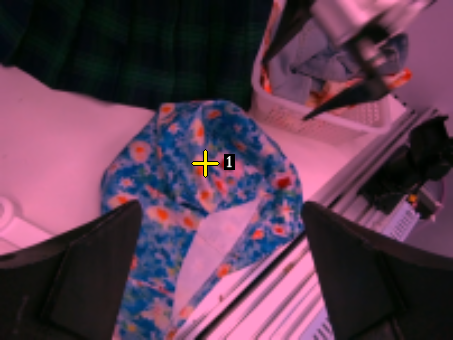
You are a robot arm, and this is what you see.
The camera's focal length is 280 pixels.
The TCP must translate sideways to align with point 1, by 0.032 m left.
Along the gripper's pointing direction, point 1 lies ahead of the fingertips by 0.195 m.
